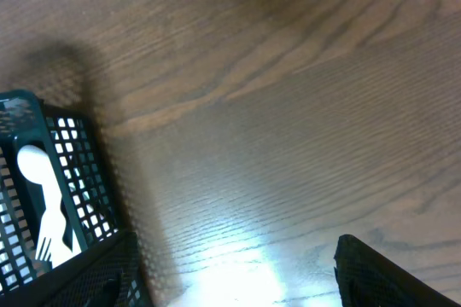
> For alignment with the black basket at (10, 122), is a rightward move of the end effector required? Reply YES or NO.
NO.
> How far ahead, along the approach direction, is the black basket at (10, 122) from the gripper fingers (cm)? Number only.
19.3
